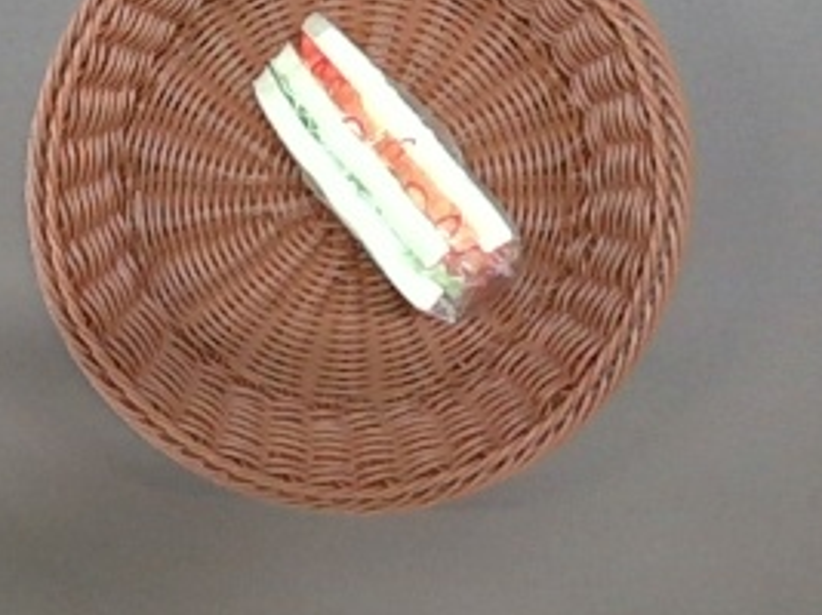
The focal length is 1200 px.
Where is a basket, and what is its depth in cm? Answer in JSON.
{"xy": [220, 309], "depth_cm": 59.1}
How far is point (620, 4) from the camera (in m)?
0.505
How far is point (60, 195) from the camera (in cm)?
54.3
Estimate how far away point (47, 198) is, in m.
0.538
